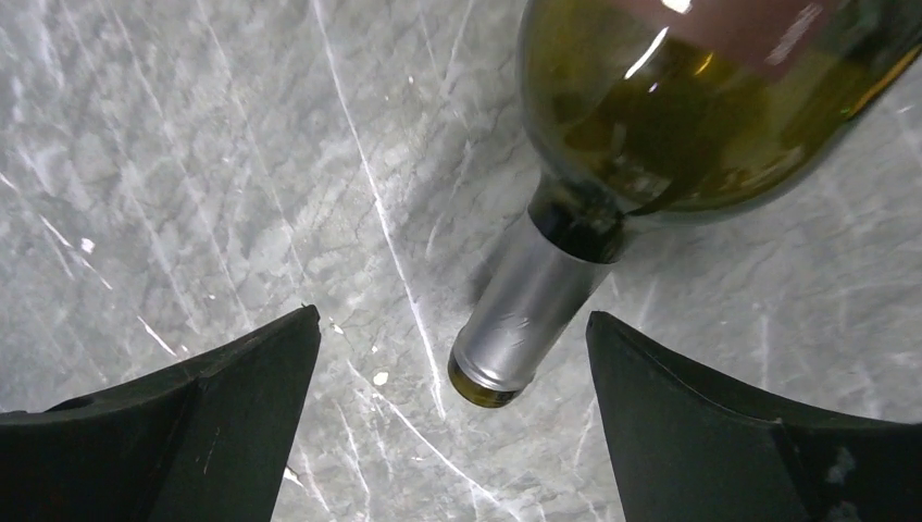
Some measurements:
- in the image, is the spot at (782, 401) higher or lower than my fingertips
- lower
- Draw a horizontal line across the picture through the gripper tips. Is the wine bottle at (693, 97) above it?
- yes
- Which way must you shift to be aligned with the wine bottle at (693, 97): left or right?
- right
